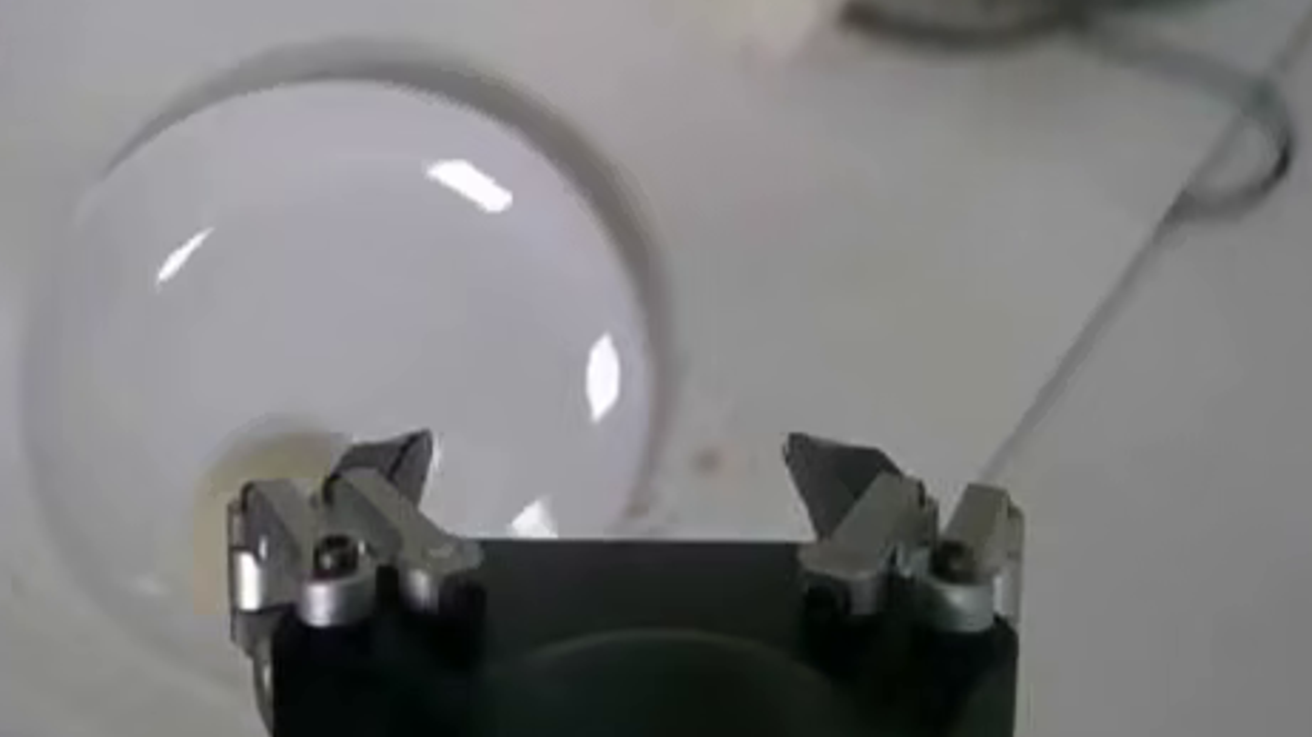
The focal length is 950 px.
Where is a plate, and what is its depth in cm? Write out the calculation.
Position in the image: (340, 268)
Opposite edges: (35, 471), (612, 236)
Size in pixels = sqrt((612 - 35)^2 + (471 - 236)^2) = 623 px
True size ≈ 30.5 cm
Distance from the camera = focal length * true size / size in pixels = 950 * 30.5 / 623 = 46.5 cm
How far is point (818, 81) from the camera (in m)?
0.529
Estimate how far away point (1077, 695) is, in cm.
57.6
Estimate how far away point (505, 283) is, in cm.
49.4
